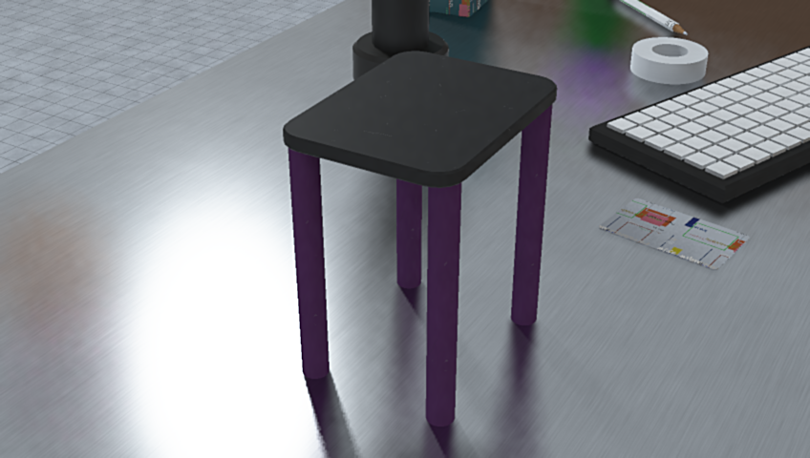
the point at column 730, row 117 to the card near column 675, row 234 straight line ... 16.9 cm
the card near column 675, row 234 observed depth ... 72.0 cm
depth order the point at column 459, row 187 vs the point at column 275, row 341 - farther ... the point at column 275, row 341
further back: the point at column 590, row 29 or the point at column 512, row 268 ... the point at column 590, row 29
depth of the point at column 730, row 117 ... 84.3 cm
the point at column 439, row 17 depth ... 109.6 cm
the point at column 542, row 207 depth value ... 59.4 cm
